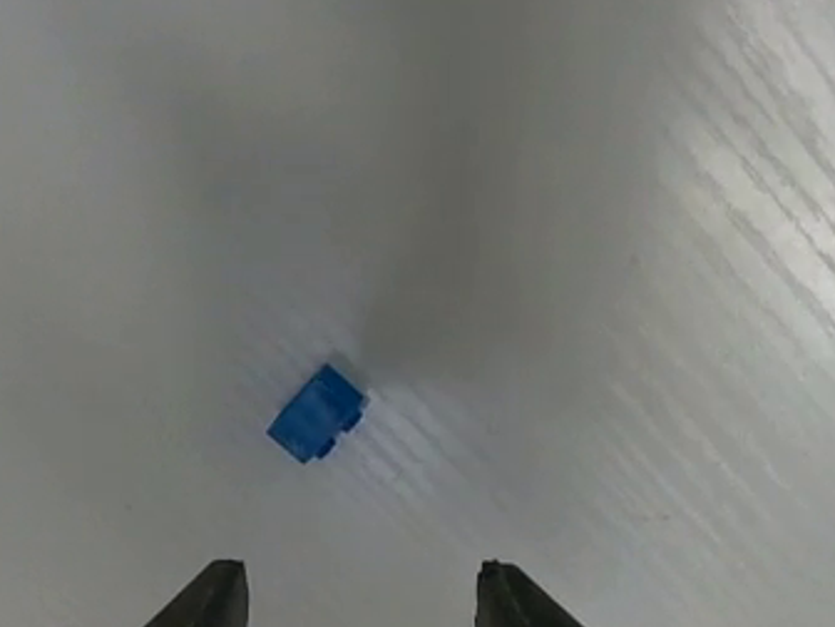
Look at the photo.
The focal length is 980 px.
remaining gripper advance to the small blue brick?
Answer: 4.3 centimetres.
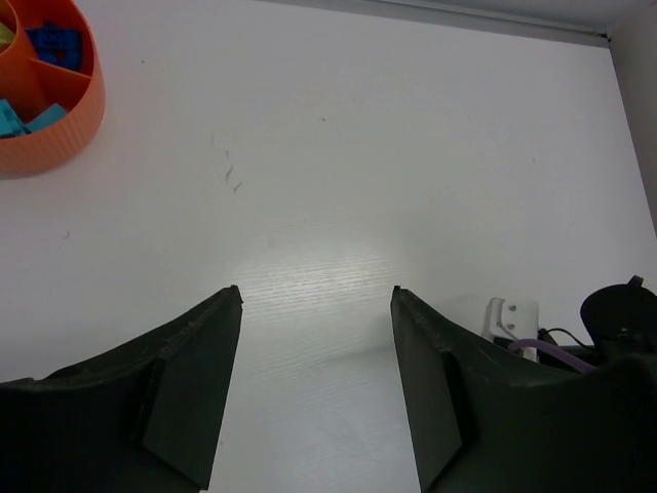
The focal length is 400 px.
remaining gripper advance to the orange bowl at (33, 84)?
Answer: 21.9 centimetres.
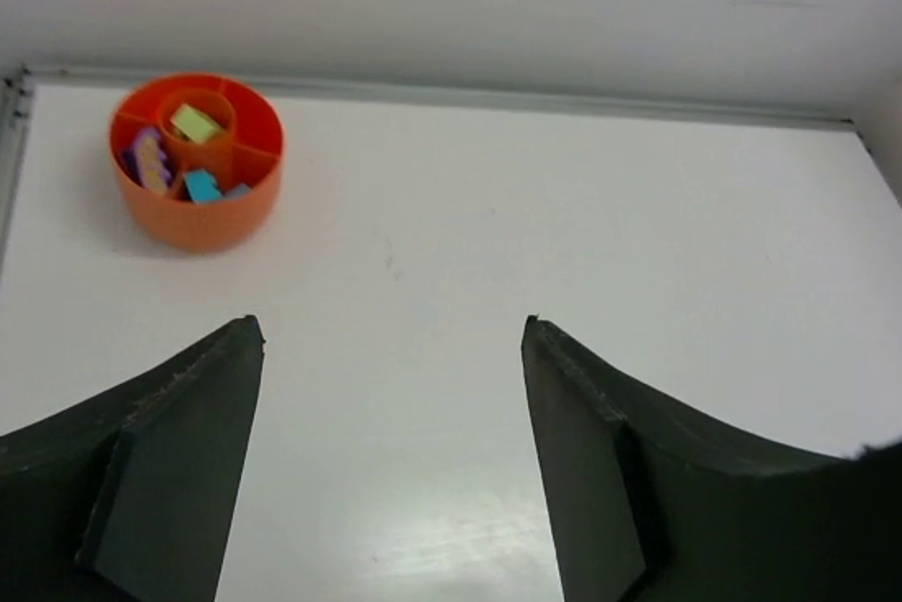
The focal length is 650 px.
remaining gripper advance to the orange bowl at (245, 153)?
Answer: 34.6 centimetres.
